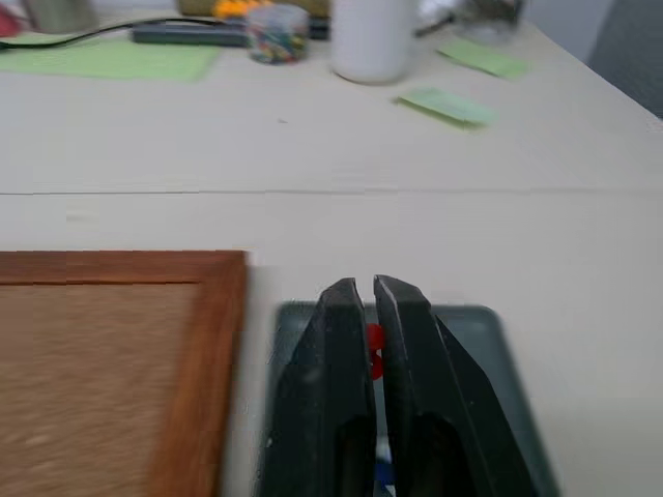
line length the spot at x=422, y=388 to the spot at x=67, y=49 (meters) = 0.477
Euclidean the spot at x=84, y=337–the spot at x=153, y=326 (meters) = 0.026
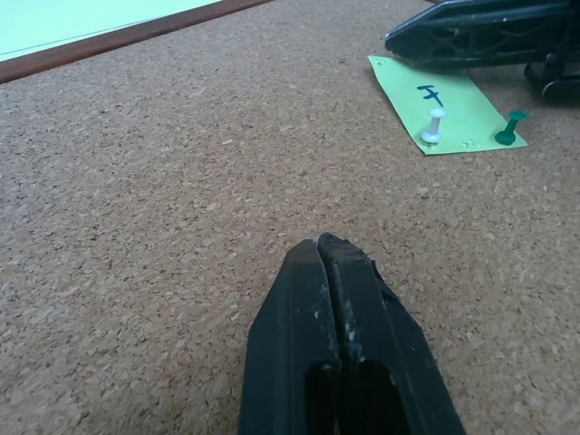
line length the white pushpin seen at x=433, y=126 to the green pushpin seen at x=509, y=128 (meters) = 0.034
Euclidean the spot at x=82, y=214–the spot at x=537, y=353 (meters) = 0.141
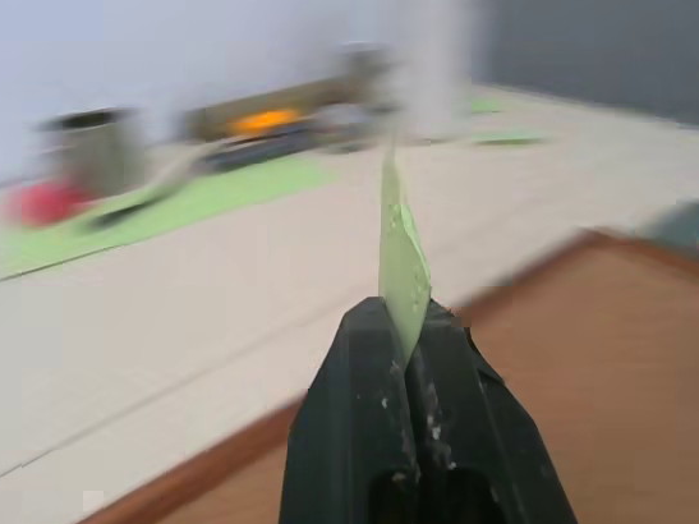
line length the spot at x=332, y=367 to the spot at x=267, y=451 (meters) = 0.173
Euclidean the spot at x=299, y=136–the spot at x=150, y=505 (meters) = 0.451
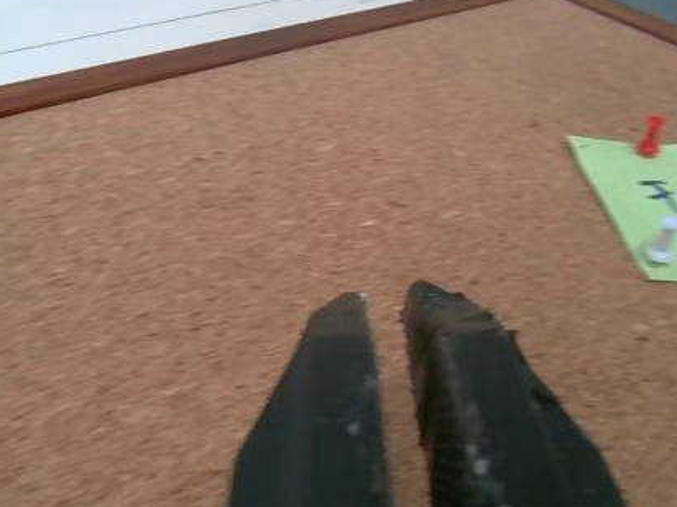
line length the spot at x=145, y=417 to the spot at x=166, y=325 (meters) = 0.026
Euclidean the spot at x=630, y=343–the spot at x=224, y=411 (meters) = 0.100
